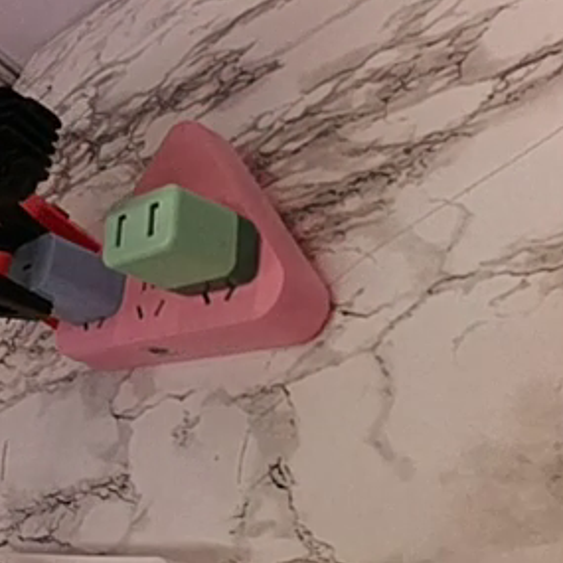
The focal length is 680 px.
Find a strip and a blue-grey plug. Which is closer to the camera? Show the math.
Strip: at (240, 319), depth ~ 26.1 cm
Blue-grey plug: at (58, 283), depth ~ 29.2 cm
Comparison: 26.1 < 29.2
Closer to the camera: strip
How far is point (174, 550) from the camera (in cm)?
25.7
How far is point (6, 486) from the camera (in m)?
0.358
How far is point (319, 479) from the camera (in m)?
0.234
